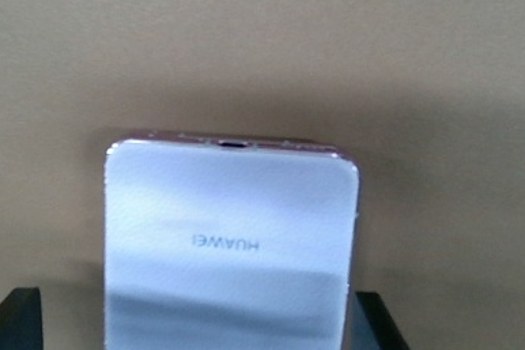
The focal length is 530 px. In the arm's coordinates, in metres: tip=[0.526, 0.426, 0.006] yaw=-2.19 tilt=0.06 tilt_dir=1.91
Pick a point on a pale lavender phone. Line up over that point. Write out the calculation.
Pale lavender phone: at (230, 274)
Where the gripper would land: (201, 304)
Offset right in the picture ≈ 0.010 m
Offset up in the picture ≈ 0.015 m
Picture right, in the arm's axes = (cos(yaw), sin(yaw)) = (cos(-2.19), sin(-2.19)) = (-0.580, -0.814)
Picture up, in the arm's axes = (-sin(yaw), cos(yaw)) = (0.814, -0.580)
Move = offset right * picture right + offset up * picture up = 0.010 * (-0.580, -0.814) + 0.015 * (0.814, -0.580) = (0.006, -0.017) m
Goal = tip + move = (0.526, 0.426) + (0.006, -0.017) = (0.532, 0.409) m
Length of the move = sqrt(0.006^2 + (-0.017)^2) = 0.018 m
Lined up before the move (within 0.02 m)? 0.018 < 0.02, so yes
